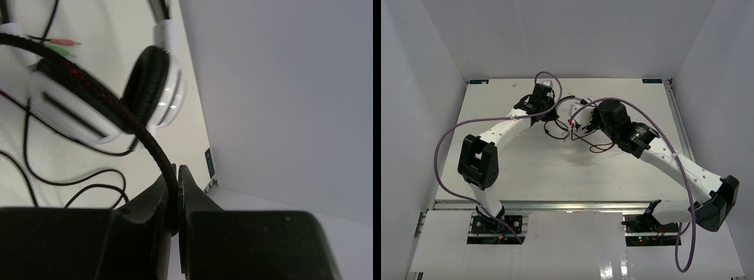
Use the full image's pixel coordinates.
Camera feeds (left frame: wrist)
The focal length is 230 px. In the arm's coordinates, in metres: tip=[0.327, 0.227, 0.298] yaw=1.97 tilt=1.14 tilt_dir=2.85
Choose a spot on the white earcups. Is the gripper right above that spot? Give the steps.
White earcups: pixel (70, 110)
Going straight down, the gripper lands at: (18, 140)
Gap right in the image ≈ -0.032 m (measured parallel to the ground, though from here the point appears right of the landing spot)
Gap up in the image ≈ 0.036 m
Image right, in the arm's axes = (cos(yaw), sin(yaw)) = (cos(1.97), sin(1.97)) = (-0.389, 0.921)
Image up, in the arm's axes = (-sin(yaw), cos(yaw)) = (-0.921, -0.389)
Move = gap right * image right + gap up * image up = -0.032 * (-0.389, 0.921) + 0.036 * (-0.921, -0.389) = (-0.021, -0.043) m
Goal = tip + move = (0.327, 0.227) + (-0.021, -0.043) = (0.306, 0.184) m
Distance to move = sqrt((-0.021)^2 + (-0.043)^2) = 0.048 m
Lined up (within 0.02 m)? 0.048 >= 0.02, so no
